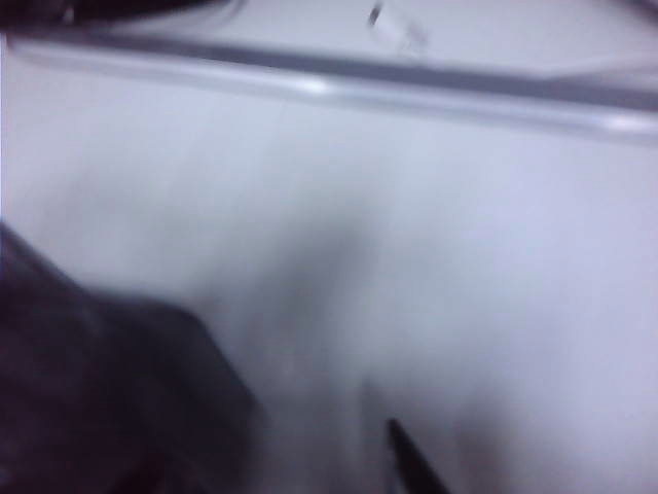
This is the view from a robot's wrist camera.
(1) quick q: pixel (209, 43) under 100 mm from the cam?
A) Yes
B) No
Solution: B
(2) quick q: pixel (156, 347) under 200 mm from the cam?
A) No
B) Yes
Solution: B
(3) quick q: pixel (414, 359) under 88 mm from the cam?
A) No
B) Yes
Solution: A
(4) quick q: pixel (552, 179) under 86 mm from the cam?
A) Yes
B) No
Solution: B
